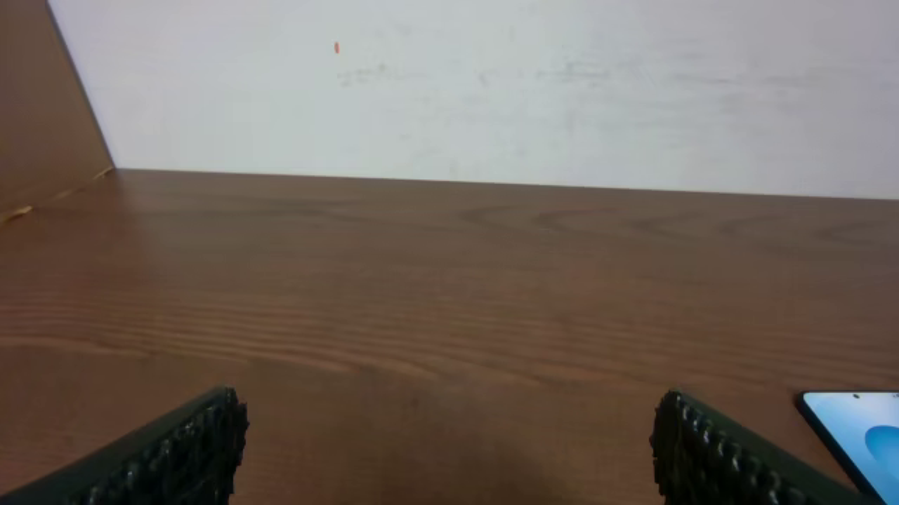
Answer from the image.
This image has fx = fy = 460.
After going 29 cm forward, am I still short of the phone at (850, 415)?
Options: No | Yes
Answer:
No
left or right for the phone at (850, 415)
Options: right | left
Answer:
right
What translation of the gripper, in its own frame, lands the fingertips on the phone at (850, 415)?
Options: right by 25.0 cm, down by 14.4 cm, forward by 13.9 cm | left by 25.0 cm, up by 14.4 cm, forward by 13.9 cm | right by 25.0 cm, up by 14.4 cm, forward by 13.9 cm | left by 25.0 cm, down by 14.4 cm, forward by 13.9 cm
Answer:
right by 25.0 cm, down by 14.4 cm, forward by 13.9 cm
